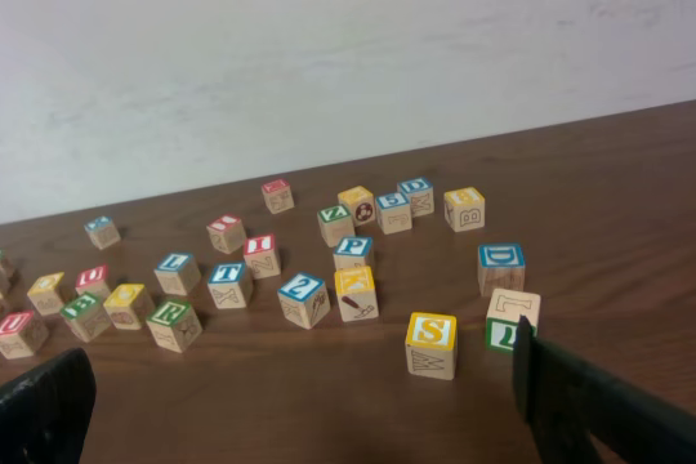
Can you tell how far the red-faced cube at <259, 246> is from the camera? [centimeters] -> 41.0 cm
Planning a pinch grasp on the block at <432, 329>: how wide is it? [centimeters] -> 3.1 cm
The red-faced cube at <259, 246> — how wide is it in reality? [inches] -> 1.3 in
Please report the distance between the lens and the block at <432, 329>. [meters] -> 0.277 m
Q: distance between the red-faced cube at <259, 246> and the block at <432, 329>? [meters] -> 0.190 m
